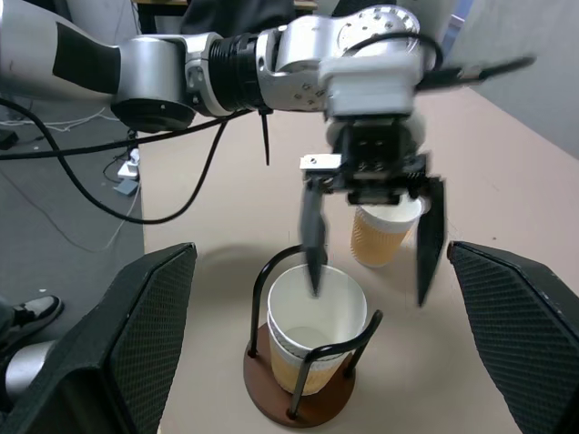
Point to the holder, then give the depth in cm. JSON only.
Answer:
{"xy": [299, 410], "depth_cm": 29.5}

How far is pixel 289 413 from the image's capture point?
0.288 metres

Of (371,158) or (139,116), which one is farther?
(139,116)

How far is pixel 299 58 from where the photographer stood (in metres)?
0.263

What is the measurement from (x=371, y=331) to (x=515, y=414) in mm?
167

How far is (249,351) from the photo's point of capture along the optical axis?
32.4 centimetres

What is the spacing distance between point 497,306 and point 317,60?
22.5 centimetres

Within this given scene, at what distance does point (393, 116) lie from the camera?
0.205 meters

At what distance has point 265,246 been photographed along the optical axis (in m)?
0.435

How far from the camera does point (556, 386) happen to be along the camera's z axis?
64 millimetres

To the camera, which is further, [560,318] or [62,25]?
[62,25]

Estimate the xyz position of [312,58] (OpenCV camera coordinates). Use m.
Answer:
(0.017, -0.115, 0.261)

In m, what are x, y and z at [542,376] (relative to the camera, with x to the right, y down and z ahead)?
(0.047, 0.030, 0.067)

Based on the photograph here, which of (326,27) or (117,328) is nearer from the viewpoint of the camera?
(117,328)

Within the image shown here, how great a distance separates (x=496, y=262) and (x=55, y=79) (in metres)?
0.301

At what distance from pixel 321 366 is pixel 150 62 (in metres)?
0.272

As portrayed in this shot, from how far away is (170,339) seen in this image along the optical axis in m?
0.080

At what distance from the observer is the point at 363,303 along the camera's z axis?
0.250m
